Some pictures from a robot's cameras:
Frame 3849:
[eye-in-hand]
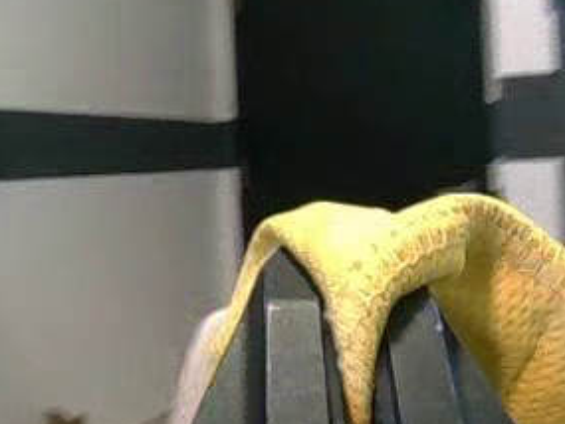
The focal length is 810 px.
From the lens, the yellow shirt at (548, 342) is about 10.9 centimeters away.
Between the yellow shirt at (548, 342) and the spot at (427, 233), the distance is 2.8 centimeters.
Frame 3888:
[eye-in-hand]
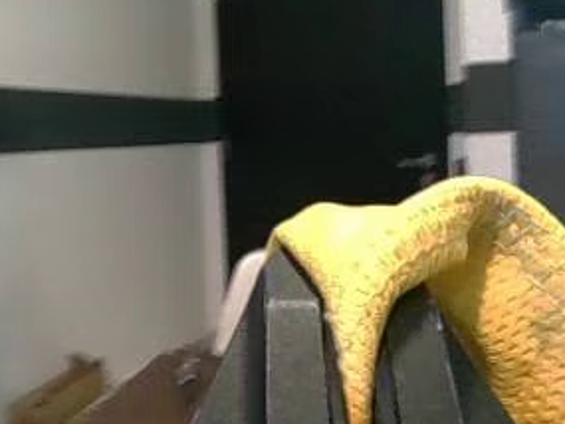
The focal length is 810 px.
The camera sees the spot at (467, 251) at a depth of 9.8 centimeters.
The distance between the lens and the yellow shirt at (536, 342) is 10.0 centimeters.
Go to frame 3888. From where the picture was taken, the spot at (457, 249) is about 9.2 centimeters away.
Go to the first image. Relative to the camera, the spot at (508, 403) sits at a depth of 11.1 centimeters.
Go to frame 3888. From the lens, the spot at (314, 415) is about 7.3 centimeters away.
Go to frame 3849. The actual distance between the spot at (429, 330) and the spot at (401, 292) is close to 0.6 centimeters.
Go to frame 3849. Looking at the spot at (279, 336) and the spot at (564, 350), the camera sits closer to the spot at (279, 336).
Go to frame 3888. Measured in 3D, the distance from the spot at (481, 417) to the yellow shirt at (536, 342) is 2.7 centimeters.
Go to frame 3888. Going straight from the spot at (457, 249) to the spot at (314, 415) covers 2.9 centimeters.
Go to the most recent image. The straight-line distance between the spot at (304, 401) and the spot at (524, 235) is 4.0 centimeters.
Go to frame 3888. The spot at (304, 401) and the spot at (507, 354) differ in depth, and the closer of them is the spot at (304, 401).
